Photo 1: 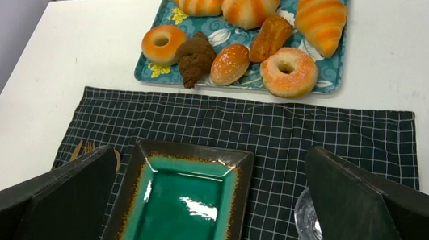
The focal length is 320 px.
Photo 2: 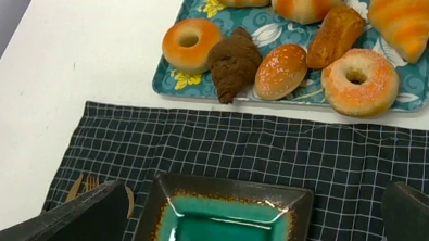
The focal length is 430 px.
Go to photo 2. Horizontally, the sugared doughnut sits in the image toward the right.
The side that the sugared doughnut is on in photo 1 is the right.
